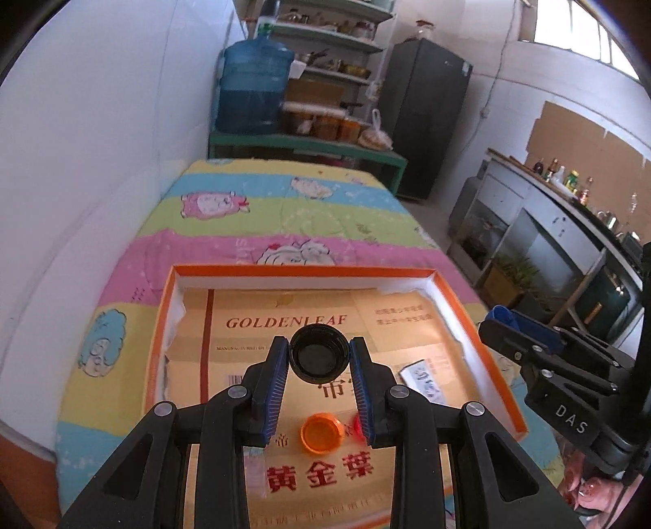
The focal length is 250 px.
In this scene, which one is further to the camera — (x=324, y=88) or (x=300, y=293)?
(x=324, y=88)

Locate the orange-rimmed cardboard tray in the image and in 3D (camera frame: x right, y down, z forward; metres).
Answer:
(285, 271), at (-0.035, -0.007, 0.246)

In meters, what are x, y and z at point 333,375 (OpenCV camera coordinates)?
(0.006, 0.048, 0.118)

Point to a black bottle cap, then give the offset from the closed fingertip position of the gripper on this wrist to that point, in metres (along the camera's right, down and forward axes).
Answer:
[318, 358], offset (-0.001, 0.004, -0.012)

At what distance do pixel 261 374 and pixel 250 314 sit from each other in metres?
0.151

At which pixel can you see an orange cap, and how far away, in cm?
[320, 432], 15.6 cm

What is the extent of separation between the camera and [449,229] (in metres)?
1.724

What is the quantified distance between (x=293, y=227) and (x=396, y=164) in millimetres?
824

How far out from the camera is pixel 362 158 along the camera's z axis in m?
0.933

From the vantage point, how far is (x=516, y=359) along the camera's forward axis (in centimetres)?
11.1

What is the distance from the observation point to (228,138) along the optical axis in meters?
0.775

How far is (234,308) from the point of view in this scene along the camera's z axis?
0.754 feet

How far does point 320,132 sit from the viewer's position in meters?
0.904

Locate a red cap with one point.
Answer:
[357, 425]

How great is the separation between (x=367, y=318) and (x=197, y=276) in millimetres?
176

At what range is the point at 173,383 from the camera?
155mm

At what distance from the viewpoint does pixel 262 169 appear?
539 mm

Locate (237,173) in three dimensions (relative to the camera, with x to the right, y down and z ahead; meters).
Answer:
(-0.183, -0.232, 0.498)

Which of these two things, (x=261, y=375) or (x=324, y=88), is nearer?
(x=261, y=375)

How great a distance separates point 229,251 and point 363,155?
83.5 centimetres

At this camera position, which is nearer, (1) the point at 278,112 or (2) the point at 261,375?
(2) the point at 261,375
